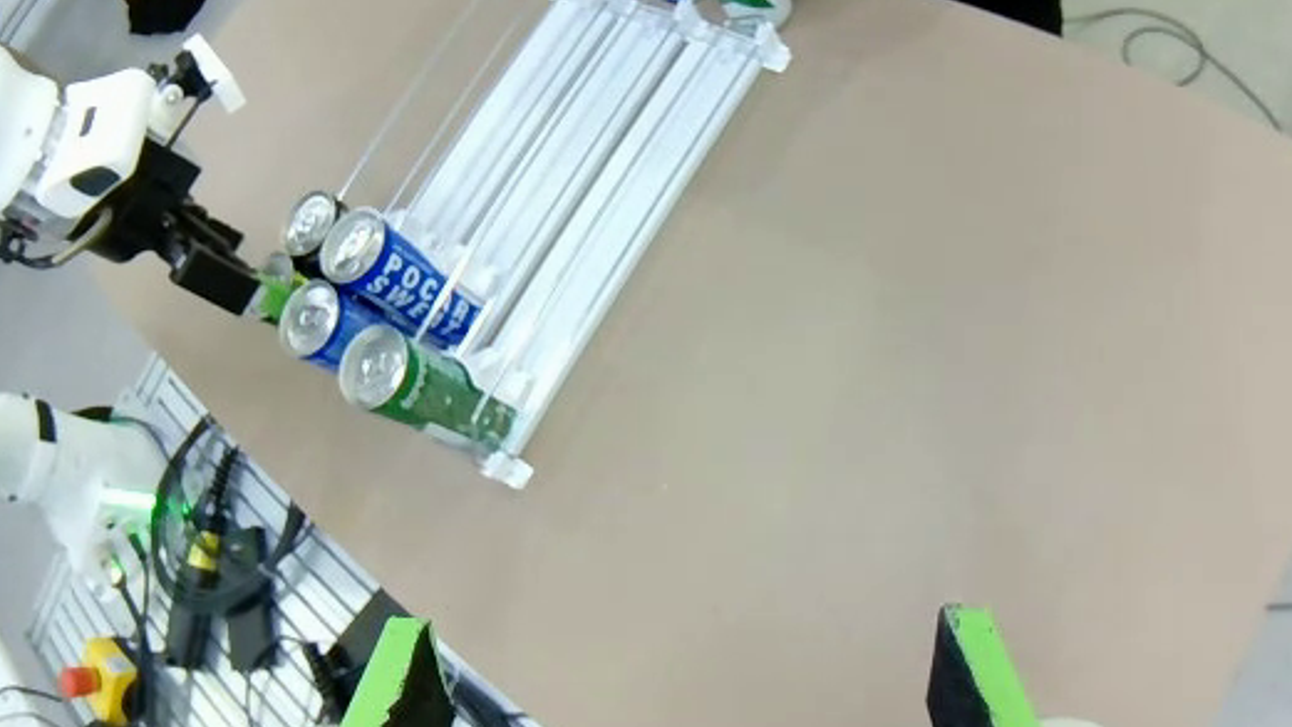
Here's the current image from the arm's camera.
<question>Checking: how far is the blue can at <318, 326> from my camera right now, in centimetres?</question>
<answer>53.9 centimetres.</answer>
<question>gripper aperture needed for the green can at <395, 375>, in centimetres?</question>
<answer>4.8 centimetres.</answer>
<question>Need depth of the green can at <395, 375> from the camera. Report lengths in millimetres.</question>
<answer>510 millimetres.</answer>
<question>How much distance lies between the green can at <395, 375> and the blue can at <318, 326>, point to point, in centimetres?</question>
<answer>7.7 centimetres.</answer>
